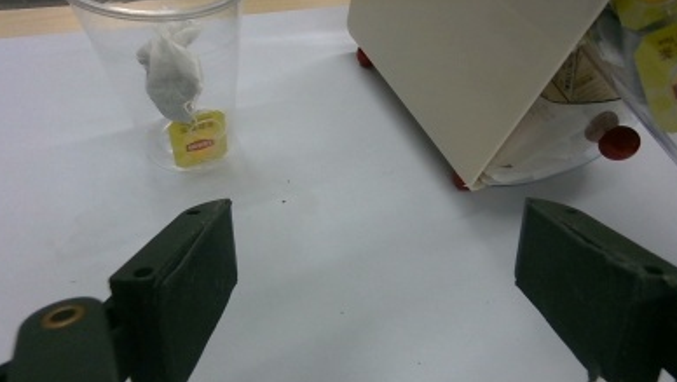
* **3D dist the point at x=578, y=293 to the point at x=295, y=74:** 233 mm
* **the point at x=149, y=347 depth:** 66 mm
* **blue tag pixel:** no blue tag in this image
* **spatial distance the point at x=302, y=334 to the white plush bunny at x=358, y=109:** not in the image
* **pixel of the yellow tag:** x=199, y=140
